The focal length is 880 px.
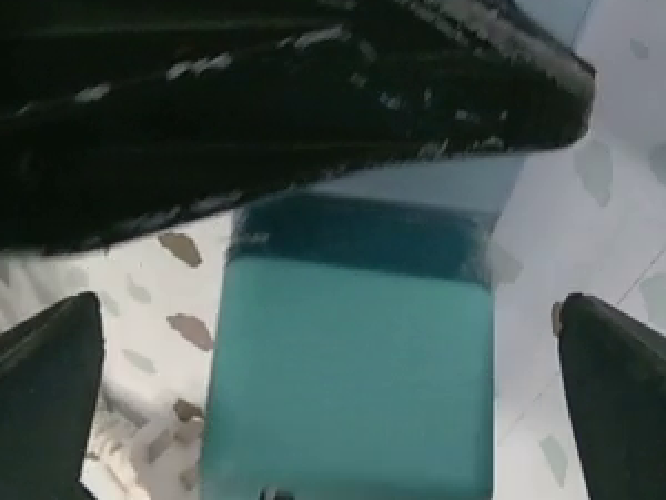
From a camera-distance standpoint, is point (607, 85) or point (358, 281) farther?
point (607, 85)

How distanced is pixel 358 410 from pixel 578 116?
0.05m

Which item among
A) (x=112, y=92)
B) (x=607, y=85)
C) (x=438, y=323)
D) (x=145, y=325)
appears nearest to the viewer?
(x=112, y=92)

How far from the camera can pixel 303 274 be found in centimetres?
11.9

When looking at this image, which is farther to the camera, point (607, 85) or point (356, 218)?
point (607, 85)

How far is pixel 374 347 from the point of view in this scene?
118 mm

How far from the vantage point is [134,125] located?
0.11 m

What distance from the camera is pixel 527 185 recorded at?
218 millimetres

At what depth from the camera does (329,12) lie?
0.09 meters

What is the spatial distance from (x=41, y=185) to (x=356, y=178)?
0.141 feet

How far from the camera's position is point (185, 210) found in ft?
0.36

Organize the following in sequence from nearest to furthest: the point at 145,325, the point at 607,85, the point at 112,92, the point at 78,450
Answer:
the point at 112,92 → the point at 78,450 → the point at 607,85 → the point at 145,325

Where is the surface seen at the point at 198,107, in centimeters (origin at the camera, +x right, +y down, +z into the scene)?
(-1.6, -1.7, 10.5)

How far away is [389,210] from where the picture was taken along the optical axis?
0.13 metres

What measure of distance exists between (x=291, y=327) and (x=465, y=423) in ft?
0.09

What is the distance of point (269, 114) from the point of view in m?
0.11

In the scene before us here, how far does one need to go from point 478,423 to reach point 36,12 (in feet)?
0.24

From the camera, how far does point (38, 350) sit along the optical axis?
120mm

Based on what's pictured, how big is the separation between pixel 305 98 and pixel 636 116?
0.387ft

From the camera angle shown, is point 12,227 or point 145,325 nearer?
point 12,227

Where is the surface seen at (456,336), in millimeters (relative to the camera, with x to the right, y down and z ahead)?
(17, 12, 119)

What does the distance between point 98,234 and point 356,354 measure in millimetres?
37

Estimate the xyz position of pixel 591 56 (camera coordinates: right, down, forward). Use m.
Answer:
(0.059, -0.044, 0.198)
